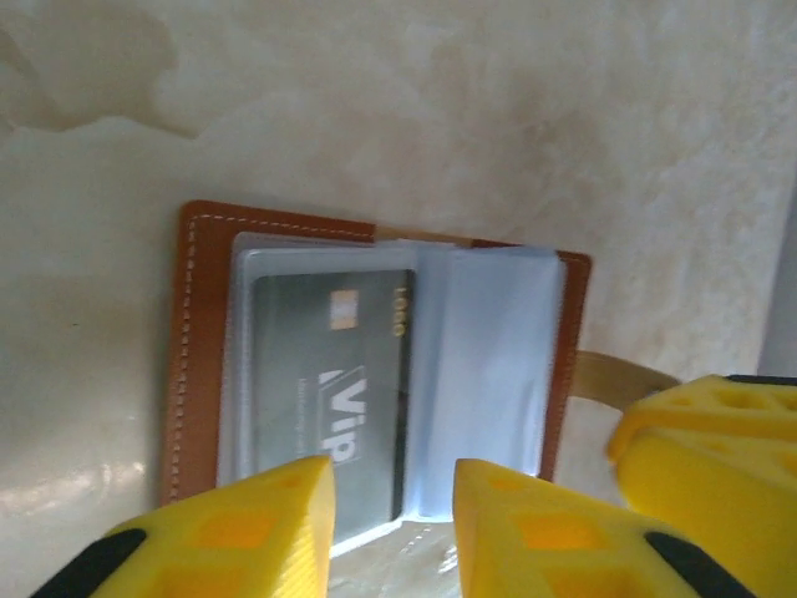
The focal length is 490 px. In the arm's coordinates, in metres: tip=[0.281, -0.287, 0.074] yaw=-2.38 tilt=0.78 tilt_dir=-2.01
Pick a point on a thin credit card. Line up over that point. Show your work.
Thin credit card: pixel (330, 333)
Going straight down, the gripper lands at: (272, 407)
Gap right in the picture ≈ 0.018 m
Gap up in the picture ≈ 0.017 m
Picture right, in the arm's axes = (cos(yaw), sin(yaw)) = (cos(-2.38), sin(-2.38)) = (-0.724, -0.690)
Picture up, in the arm's axes = (-sin(yaw), cos(yaw)) = (0.690, -0.724)
Move = gap right × picture right + gap up × picture up = 0.018 × (-0.724, -0.690) + 0.017 × (0.690, -0.724) = (-0.001, -0.025) m
Target = tip + move = (0.281, -0.287) + (-0.001, -0.025) = (0.280, -0.312) m
Distance to move = √((-0.001)² + (-0.025)²) = 0.025 m
Lined up to begin with (within 0.02 m)? 0.025 ≥ 0.02, so no
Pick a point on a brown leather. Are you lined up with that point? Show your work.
Brown leather: pixel (615, 383)
Going straight down, the gripper lands at: (272, 407)
Gap right in the picture ≈ 0.137 m
Gap up in the picture ≈ -0.019 m (measured in the arm's xy plane; from this camera angle, the point appears above the landing spot)
Picture right, in the arm's axes = (cos(yaw), sin(yaw)) = (cos(-2.38), sin(-2.38)) = (-0.724, -0.690)
Picture up, in the arm's axes = (-sin(yaw), cos(yaw)) = (0.690, -0.724)
Move = gap right × picture right + gap up × picture up = 0.137 × (-0.724, -0.690) + (-0.019) × (0.690, -0.724) = (-0.112, -0.081) m
Target = tip + move = (0.281, -0.287) + (-0.112, -0.081) = (0.169, -0.368) m
Distance to move = √((-0.112)² + (-0.081)²) = 0.138 m
Lined up (within 0.02 m)? 0.138 ≥ 0.02, so no
